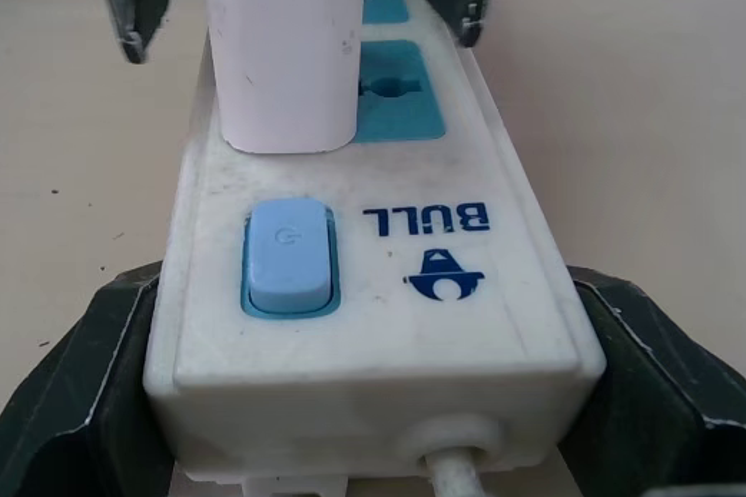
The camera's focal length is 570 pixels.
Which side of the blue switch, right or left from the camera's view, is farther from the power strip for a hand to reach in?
left
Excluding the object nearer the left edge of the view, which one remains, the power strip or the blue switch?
the power strip
